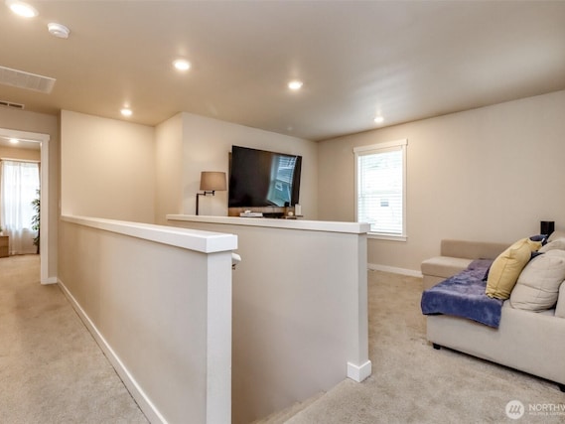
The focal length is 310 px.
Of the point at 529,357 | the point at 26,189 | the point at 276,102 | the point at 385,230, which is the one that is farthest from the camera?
the point at 26,189

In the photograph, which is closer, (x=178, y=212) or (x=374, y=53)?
(x=374, y=53)

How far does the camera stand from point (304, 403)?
2.07m

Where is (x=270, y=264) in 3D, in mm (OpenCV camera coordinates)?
(-105, 456, 2673)

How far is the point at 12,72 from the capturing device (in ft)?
9.38

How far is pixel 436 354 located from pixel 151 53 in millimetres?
3262

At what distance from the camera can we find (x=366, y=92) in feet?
11.4

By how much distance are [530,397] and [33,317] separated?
413 centimetres

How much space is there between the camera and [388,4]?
1961 millimetres

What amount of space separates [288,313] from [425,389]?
1.07 m

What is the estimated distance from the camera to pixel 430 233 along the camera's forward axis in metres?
4.53

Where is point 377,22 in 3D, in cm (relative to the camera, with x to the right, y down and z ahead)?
(66, -132, 215)

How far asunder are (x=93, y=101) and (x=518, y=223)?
17.5 feet

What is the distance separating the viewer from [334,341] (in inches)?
84.2

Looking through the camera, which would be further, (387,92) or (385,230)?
(385,230)

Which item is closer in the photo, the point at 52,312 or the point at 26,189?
the point at 52,312

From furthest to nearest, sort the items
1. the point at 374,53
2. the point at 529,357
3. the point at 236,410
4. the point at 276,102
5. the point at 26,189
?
the point at 26,189 → the point at 276,102 → the point at 236,410 → the point at 374,53 → the point at 529,357

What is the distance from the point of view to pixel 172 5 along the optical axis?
6.39 ft

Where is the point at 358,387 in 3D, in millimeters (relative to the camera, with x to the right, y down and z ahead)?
(466, 1073, 1887)

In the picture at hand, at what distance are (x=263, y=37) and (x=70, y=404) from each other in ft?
8.88

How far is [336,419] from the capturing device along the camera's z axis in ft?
5.25

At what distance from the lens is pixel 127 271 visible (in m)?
1.91

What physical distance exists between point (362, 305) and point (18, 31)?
311cm
